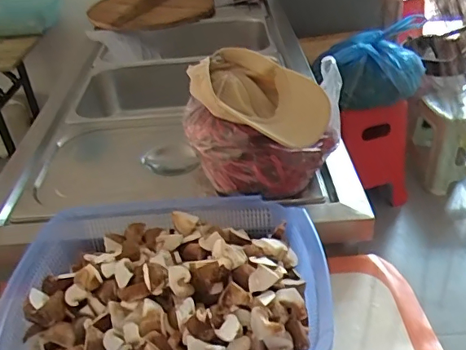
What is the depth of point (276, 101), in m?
0.77
